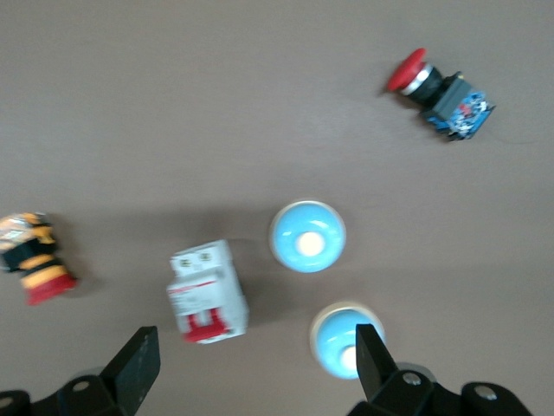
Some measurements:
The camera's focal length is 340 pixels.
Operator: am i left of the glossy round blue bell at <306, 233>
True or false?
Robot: true
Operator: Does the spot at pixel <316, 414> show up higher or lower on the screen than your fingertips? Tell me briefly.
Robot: The spot at pixel <316, 414> is lower in the photo.
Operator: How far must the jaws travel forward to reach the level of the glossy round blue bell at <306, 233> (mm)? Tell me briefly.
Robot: Something like 104 mm.
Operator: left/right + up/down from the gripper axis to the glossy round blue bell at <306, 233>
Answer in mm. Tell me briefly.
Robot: The gripper should go 34 mm right and 29 mm up.
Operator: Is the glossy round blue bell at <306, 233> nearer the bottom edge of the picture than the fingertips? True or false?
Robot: False.
